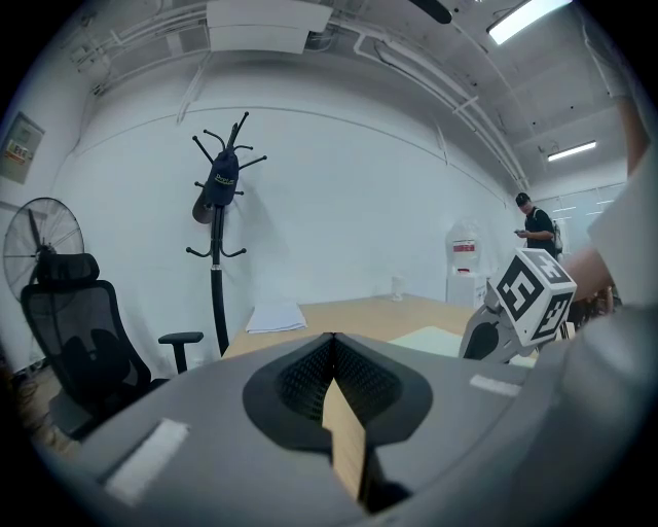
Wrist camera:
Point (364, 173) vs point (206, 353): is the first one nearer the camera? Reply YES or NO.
NO
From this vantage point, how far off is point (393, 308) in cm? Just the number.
71
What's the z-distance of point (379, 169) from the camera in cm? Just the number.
104
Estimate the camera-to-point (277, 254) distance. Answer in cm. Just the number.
82
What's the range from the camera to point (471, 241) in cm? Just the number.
106
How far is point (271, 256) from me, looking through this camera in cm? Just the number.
81
